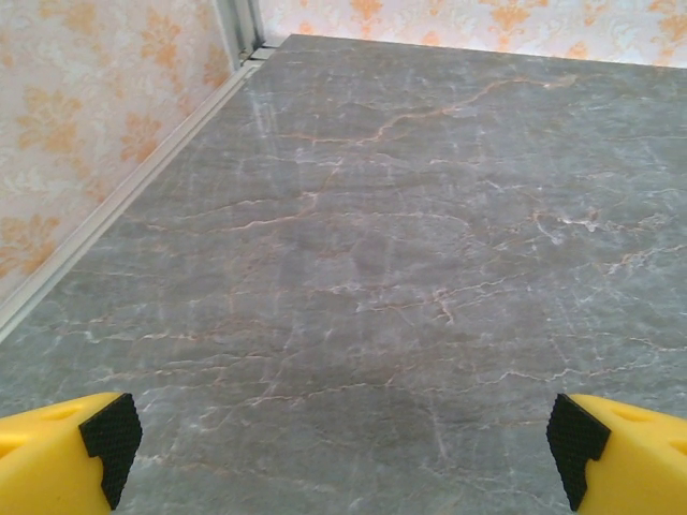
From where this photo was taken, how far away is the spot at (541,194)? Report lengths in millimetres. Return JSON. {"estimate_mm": 275}
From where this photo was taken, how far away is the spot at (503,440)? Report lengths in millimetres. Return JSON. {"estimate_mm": 181}
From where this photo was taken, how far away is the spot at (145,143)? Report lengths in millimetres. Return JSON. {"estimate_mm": 400}
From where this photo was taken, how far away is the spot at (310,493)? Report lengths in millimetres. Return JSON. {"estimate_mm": 174}
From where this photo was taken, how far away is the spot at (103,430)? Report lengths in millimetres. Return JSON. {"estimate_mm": 82}
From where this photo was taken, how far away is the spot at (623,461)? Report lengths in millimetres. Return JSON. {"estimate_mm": 71}
